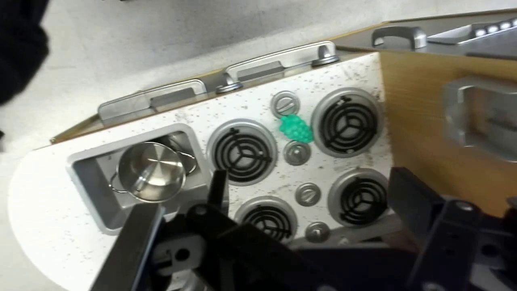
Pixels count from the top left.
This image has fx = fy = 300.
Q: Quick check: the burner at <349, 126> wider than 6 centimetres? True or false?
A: True
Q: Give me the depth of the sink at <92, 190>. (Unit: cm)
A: Roughly 56.7 centimetres.
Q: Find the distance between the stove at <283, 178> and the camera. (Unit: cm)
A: Approximately 57.7 centimetres.
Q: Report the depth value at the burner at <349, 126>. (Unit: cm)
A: It's 52.9 centimetres away.
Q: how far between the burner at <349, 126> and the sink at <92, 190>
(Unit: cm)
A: It comes to 49.6 centimetres.
